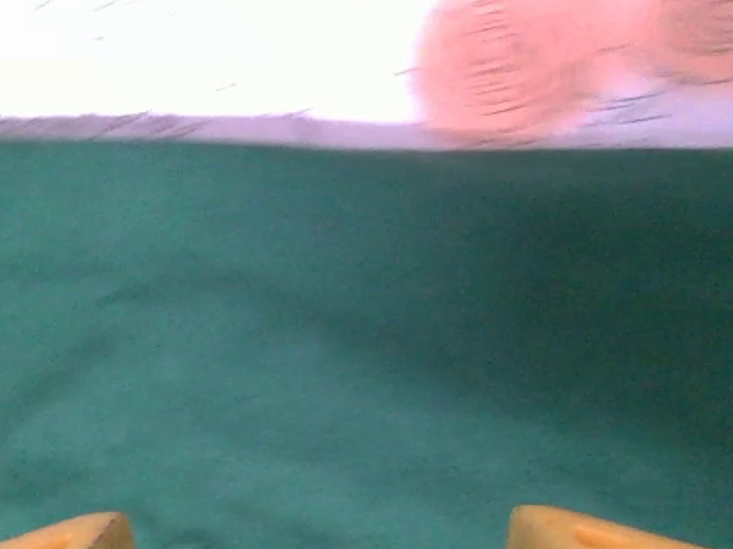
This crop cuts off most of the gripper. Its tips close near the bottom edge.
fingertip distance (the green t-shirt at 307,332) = 7 centimetres
